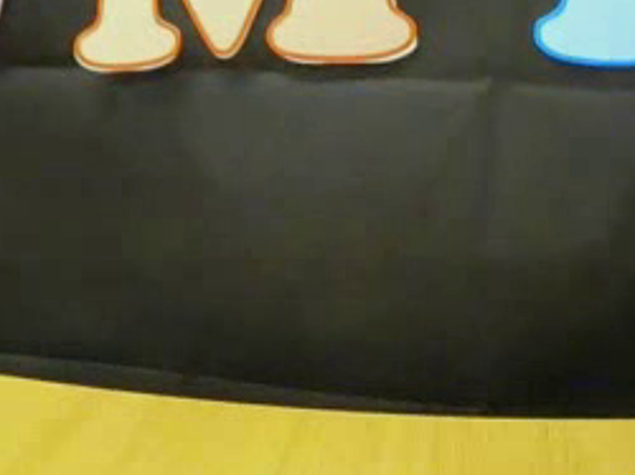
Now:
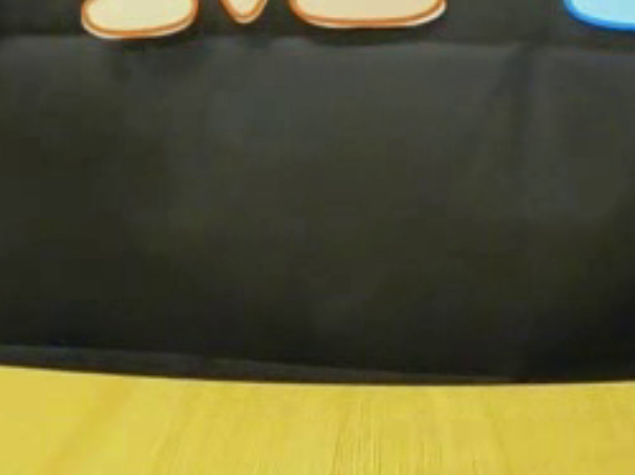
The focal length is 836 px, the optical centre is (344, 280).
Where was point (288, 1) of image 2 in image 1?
[265, 37]
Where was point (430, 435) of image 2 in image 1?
[366, 459]
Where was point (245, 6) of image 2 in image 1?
[225, 42]
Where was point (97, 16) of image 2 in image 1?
[89, 50]
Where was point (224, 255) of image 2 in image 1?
[206, 279]
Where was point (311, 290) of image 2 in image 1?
[286, 315]
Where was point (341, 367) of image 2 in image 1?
[316, 389]
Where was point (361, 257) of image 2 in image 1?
[334, 285]
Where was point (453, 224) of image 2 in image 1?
[423, 255]
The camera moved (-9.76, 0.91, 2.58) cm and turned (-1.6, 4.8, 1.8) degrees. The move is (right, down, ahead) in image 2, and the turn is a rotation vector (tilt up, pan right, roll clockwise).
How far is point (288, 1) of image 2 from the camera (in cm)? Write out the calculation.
Same point in image 1: (265, 37)
Lens distortion: too large to triangulate
Depth by eye ~ 74.8 cm
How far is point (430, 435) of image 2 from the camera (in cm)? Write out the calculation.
Same point in image 1: (366, 459)
Lens distortion: too large to triangulate
Depth by eye ~ 62.1 cm
